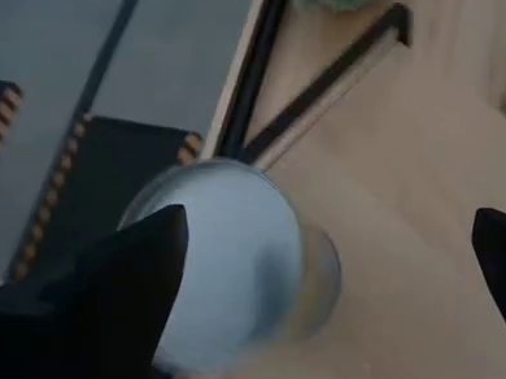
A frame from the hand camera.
vertical offset of the can @ [261, 281] from the tool axis in the gripper's own frame? (Unit: millimetres) Use signs: + is up.
Answer:
-25
To grab the can @ [261, 281], do I steer left or right?
Answer:
left
The can @ [261, 281] — how far ahead of the fingertips along the approach axis? (Unit: millimetres)
Answer:
13
